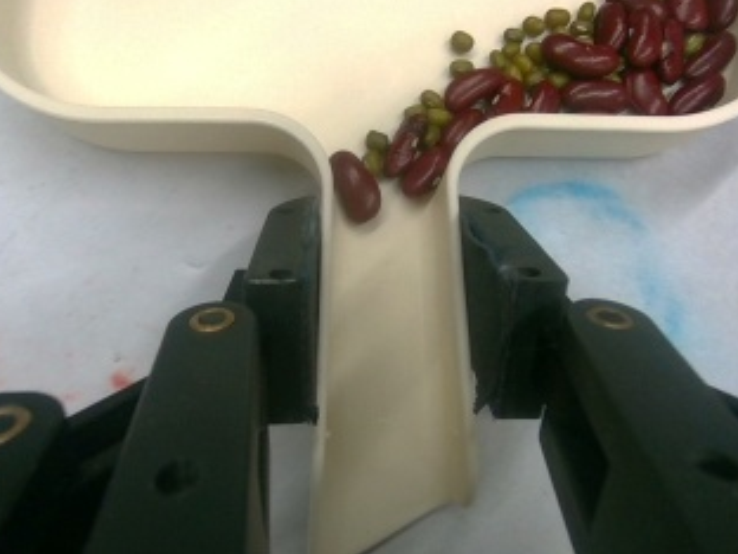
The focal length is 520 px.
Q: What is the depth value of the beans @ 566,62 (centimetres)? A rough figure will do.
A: 11cm
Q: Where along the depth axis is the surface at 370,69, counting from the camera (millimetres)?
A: 115mm
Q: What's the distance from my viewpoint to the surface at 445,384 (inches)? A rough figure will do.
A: 4in
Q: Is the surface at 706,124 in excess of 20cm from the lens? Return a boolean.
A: false
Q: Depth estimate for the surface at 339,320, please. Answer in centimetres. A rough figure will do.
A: 10cm
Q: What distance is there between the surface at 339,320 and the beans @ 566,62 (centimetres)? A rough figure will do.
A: 7cm
